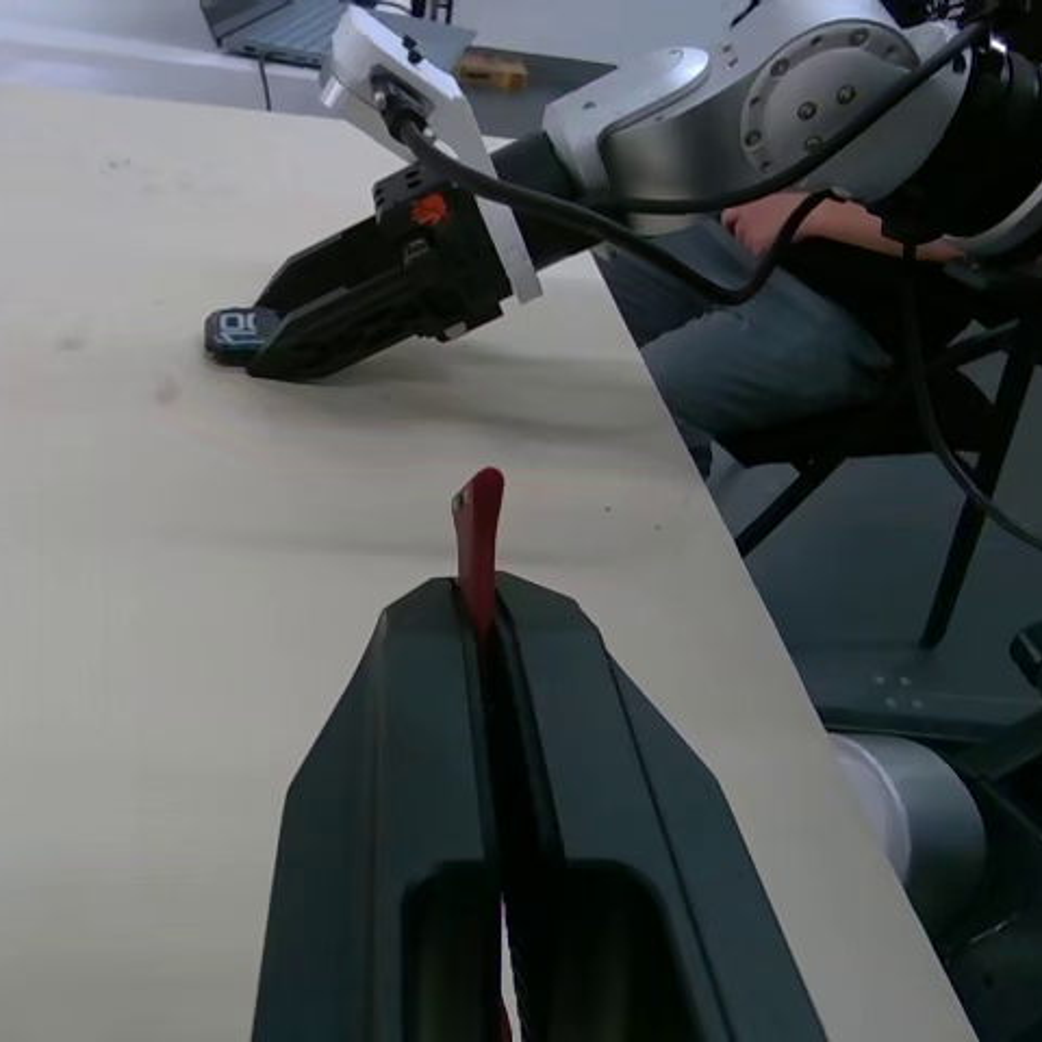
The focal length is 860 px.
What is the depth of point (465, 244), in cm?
29.5
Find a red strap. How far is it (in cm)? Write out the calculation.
Pixel: (478, 504)
Endpoints: (469, 612), (480, 471)
Size in the image = sqrt((480 - 469)**2 + (612 - 471)**2) = 141 px
Real size ~ 1.4 cm
Depth = focal length * real size / size in the image = 860 * 1.4 / 141 = 8.5 cm
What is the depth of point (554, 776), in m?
0.065
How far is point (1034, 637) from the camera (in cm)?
53.2
